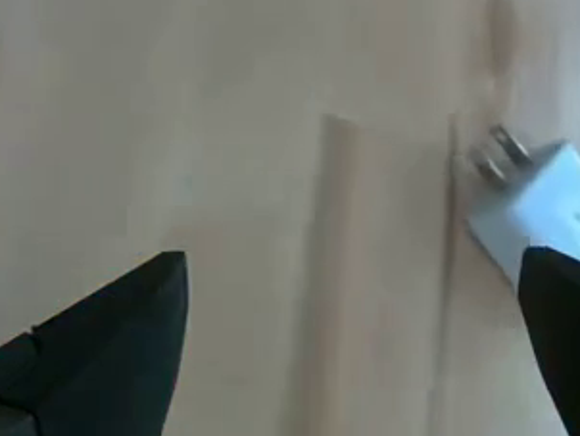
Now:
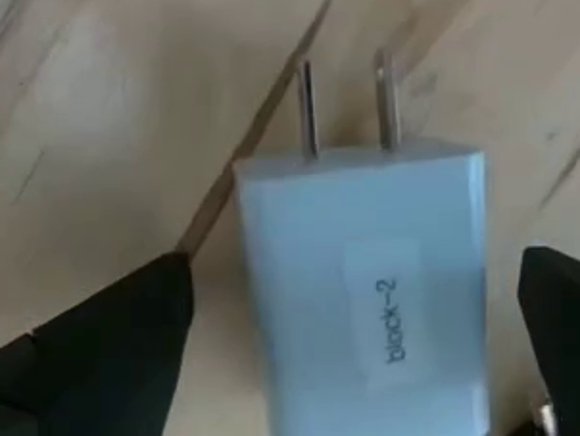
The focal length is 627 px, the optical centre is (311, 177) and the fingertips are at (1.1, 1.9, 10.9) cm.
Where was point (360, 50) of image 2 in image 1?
[478, 131]
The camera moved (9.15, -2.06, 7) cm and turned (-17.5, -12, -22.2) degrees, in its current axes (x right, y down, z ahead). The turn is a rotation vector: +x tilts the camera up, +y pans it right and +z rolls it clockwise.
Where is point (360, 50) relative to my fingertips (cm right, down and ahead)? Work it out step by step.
Same point in image 1: (478, 131)
Lens distortion: small
With the camera's turn undone = (478, 131) rotated by (17.5, 12, 22.2) degrees = (688, 26)
Parallax in x = 688 - 360 = 328 px
Pixels from centre = 688 - 311 = 377 px
Depth = (focal length * move right - pixels from centre * move ahead) / parallax = (627 * 9.15 - 377 * 7) / 328 = (5737.05 - 2639) / 328 = 3098.05 / 328 = 9.4 cm
Right of the camera = (x - centre x) * depth / focal length = (360 - 311) * 9.4 / 627 = 0.7 cm
Down from the camera = (y - centre y) * depth / focal length = (50 - 177) * 9.4 / 627 = -1.9 cm
Offset = (right, down, depth) - fingertips = (0.7, -1.9, 9.4) - (1.1, 1.9, 10.9) = (-0.4, -3.8, -1.5) cm
Between the fingers? no
